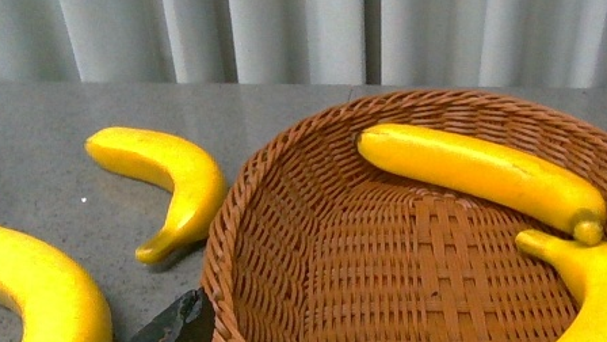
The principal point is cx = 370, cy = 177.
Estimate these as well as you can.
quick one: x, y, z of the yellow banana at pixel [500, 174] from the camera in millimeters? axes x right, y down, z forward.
88, -2, 367
